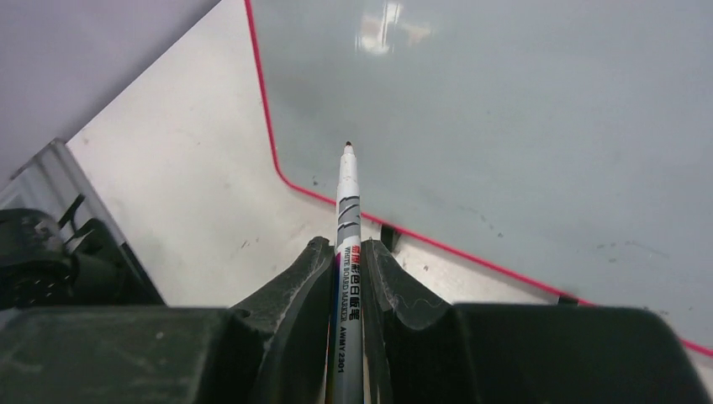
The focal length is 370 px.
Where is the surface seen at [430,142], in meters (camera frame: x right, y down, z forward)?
(0.056, -0.043, 0.270)

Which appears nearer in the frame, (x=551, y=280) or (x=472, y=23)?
(x=472, y=23)

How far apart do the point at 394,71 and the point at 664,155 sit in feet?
0.541

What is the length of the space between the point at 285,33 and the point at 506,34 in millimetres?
162

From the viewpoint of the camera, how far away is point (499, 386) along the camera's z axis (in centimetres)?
2.8

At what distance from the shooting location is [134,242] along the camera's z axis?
451mm

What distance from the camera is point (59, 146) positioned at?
1.813ft

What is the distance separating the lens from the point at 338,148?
1.058 feet

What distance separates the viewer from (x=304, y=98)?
30.9cm

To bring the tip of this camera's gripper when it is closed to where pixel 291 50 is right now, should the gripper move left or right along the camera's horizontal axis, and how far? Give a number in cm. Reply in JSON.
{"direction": "left", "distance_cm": 4.6}

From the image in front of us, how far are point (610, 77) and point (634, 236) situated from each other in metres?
0.108

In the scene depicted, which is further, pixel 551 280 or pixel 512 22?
pixel 551 280

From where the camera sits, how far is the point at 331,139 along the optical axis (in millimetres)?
320

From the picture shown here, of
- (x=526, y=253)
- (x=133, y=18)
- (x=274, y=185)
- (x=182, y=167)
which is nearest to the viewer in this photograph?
(x=526, y=253)

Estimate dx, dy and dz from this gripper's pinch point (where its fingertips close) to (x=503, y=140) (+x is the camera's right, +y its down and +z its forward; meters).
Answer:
(0.101, -0.059, 0.090)

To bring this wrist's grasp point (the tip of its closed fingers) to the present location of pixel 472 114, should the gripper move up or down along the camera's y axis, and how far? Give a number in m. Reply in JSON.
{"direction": "up", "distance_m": 0.076}

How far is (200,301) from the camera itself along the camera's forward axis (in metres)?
0.396

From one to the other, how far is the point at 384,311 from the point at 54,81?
0.663 m

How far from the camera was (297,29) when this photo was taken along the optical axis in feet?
0.892

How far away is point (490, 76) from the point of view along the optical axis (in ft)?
0.722

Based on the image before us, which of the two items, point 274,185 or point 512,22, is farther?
point 274,185

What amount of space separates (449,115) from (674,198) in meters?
0.138

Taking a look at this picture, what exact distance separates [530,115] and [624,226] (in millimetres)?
96

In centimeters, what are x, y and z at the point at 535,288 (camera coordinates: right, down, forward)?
(15.8, 7.5, 31.6)

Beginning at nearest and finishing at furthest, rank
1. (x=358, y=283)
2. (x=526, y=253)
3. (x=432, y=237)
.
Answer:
(x=358, y=283) < (x=526, y=253) < (x=432, y=237)

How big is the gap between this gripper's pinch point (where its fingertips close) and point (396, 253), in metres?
0.217

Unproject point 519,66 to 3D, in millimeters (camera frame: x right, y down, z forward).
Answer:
(95, -78, 209)
